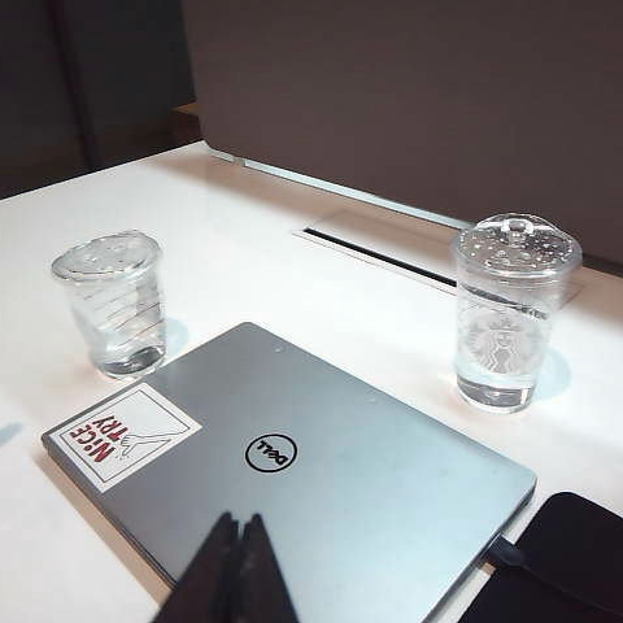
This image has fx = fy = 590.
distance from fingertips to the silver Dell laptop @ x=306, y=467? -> 14 inches
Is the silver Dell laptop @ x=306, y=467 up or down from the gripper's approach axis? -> down
